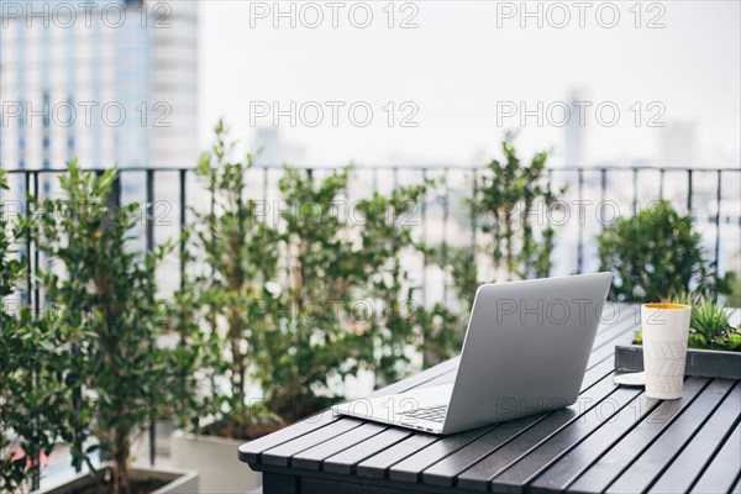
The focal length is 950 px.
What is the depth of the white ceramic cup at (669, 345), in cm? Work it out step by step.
Edge pixels: (665, 303), (665, 400)
Actual size ≈ 18.3 cm
Apparent size = 400 − 303 = 97 px
Distance from the camera = focal length × actual size ÷ apparent size = 950 × 18.3 ÷ 97 = 179.2 cm
